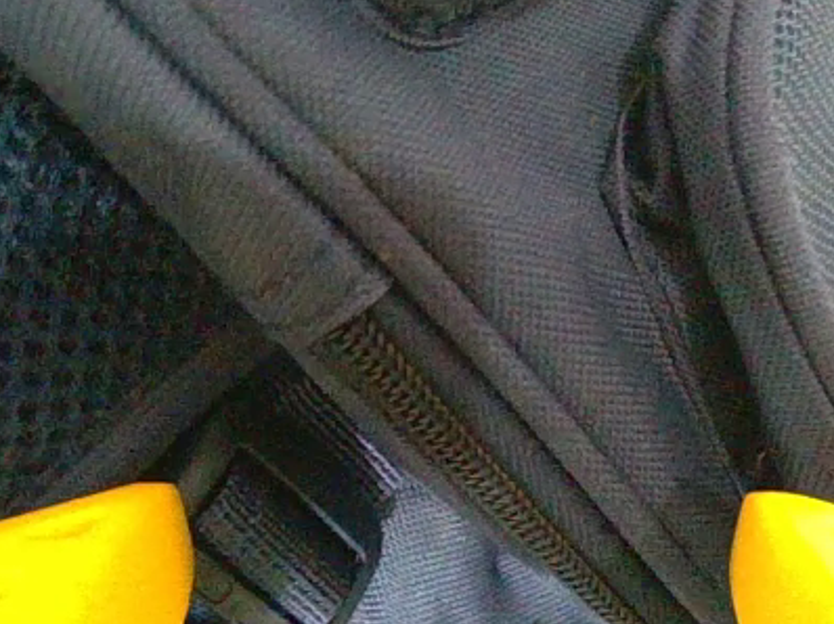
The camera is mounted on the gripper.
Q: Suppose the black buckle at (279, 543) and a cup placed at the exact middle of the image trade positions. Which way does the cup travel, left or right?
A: left
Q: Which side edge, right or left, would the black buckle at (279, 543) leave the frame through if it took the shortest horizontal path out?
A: left
